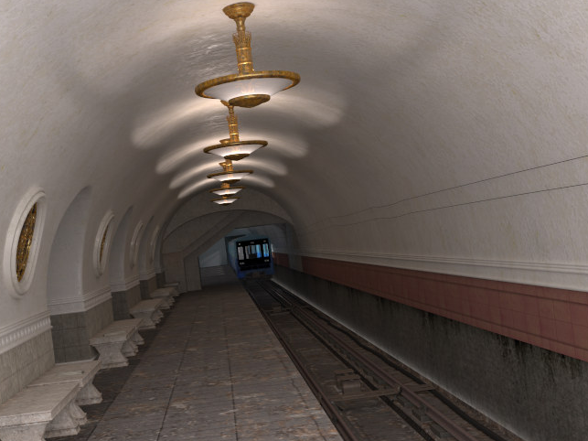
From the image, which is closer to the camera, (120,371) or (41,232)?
(41,232)

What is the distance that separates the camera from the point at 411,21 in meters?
7.50

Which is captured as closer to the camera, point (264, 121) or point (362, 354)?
point (264, 121)

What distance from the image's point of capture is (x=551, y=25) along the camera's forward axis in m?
6.06

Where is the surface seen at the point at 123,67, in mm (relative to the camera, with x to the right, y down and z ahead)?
(-1738, -1564, 8237)

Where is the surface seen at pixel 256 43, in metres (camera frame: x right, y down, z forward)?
(-0.43, -2.00, 9.22)

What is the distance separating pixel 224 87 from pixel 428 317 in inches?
303

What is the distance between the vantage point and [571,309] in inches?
315

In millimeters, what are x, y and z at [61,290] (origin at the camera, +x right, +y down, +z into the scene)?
(-3756, 1130, 12885)

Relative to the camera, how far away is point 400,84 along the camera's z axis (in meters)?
9.47

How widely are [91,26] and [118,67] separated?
1572 millimetres

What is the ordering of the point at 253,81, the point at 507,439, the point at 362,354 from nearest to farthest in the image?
1. the point at 253,81
2. the point at 507,439
3. the point at 362,354

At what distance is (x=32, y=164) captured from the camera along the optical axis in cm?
802

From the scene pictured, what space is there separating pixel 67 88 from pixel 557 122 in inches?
172

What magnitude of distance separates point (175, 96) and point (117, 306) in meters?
9.00

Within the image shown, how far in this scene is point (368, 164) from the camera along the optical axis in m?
14.2

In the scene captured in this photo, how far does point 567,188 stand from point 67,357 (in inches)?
334

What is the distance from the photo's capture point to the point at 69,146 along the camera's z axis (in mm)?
9084

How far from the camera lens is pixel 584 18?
5.69 m

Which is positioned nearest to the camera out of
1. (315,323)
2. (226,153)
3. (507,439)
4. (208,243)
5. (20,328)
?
(20,328)

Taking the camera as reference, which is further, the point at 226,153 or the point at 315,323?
the point at 315,323

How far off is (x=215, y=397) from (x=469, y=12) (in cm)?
525

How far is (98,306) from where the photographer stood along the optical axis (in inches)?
566
